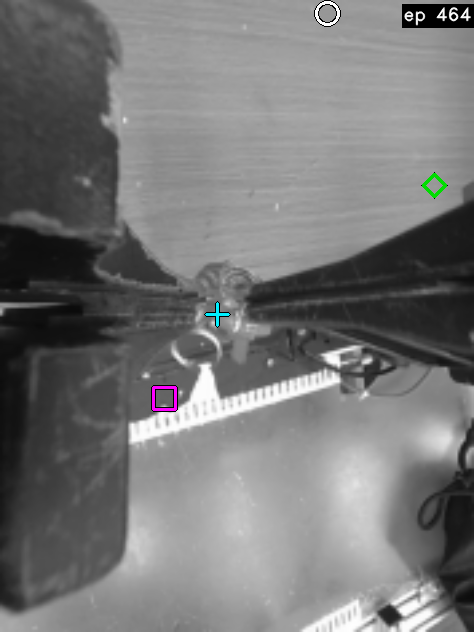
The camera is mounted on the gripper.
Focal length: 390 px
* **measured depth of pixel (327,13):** 458 millimeters
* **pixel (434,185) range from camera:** 552 millimeters
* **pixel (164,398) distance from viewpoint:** 424 millimeters
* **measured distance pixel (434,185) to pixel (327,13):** 261 millimeters
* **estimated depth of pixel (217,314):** 157 millimeters
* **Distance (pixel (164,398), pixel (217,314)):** 291 millimeters
